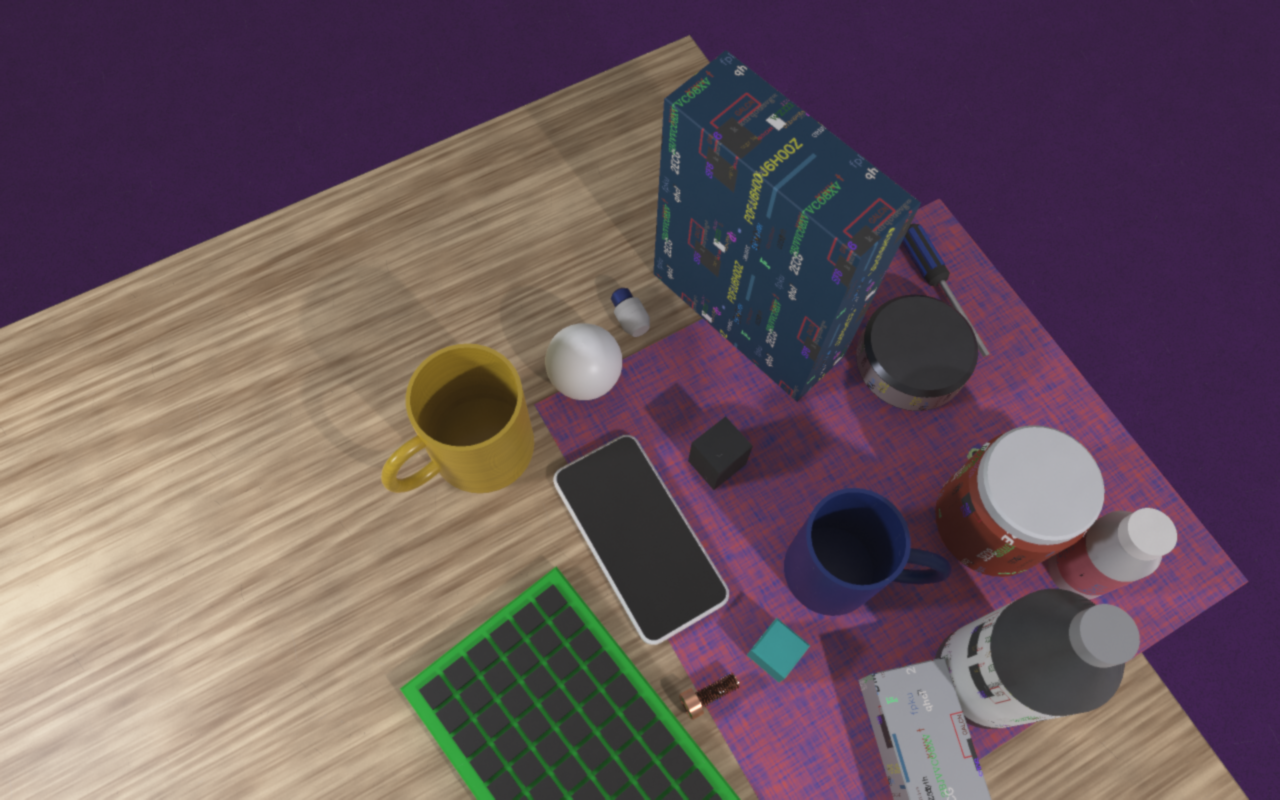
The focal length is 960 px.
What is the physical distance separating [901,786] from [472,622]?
299mm

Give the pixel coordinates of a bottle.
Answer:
[1114,552]

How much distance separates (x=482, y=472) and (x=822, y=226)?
281 millimetres

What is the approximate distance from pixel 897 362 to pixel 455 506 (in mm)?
339

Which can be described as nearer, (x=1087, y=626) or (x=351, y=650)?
(x=1087, y=626)

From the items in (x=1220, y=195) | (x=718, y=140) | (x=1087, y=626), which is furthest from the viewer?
(x=1220, y=195)

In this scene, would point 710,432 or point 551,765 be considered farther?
point 710,432

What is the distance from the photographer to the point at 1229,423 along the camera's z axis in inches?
63.52

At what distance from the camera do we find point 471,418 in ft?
2.357

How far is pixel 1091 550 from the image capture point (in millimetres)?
624

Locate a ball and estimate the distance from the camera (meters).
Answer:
(583, 361), 0.682 meters

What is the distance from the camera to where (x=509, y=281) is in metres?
0.768

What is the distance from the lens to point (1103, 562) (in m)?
0.616

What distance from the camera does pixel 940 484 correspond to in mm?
709

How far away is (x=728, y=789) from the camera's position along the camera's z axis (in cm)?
61.4

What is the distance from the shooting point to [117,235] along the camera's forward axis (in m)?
1.713

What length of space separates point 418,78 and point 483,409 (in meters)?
1.335

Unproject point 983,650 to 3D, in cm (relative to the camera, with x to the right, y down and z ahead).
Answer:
(20.2, 14.7, 56.6)

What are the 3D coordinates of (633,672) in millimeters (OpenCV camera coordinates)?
(-4, 181, 641)
